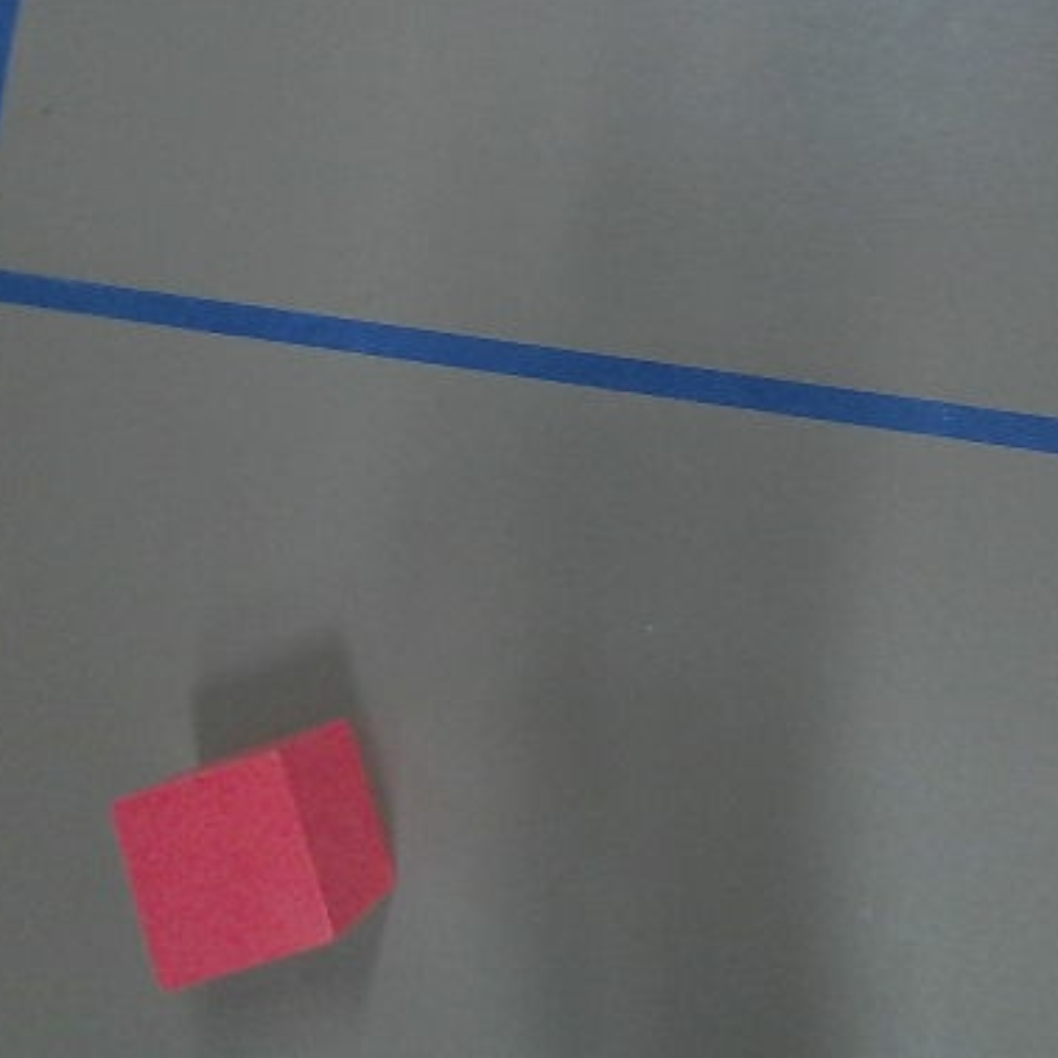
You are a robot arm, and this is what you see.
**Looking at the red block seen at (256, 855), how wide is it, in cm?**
6.6 cm

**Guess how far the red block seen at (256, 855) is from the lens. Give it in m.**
0.334 m

